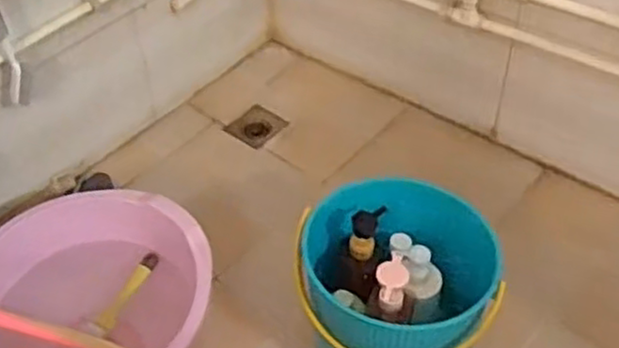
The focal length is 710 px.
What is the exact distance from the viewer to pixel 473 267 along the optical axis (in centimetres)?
101.0

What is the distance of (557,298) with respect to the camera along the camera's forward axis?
50.41 inches

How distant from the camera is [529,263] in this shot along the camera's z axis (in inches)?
52.00

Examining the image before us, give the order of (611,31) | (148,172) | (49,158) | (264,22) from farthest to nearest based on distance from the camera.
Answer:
(264,22) > (148,172) > (49,158) > (611,31)

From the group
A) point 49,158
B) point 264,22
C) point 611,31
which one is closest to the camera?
point 611,31

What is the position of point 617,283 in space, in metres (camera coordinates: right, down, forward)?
(0.501, 0.175, 1.275)

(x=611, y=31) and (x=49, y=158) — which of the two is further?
(x=49, y=158)

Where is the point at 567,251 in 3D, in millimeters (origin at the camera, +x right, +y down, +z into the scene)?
(442, 130, 1326)

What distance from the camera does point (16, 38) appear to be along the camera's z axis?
1.105 meters

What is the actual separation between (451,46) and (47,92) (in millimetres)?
788

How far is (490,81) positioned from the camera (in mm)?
1427

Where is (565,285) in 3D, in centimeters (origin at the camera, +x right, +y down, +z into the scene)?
(42.4, 18.2, 128.9)

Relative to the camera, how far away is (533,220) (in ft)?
4.514

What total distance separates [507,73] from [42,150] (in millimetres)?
893

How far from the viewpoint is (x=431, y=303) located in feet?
3.334

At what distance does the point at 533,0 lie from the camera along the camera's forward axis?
1239 millimetres

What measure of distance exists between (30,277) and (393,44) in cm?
88.4

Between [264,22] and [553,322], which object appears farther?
[264,22]

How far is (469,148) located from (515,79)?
186mm

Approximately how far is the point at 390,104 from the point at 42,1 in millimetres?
805

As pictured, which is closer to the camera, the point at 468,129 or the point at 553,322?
the point at 553,322

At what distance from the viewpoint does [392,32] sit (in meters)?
1.533

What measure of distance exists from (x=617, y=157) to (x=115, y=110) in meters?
0.942
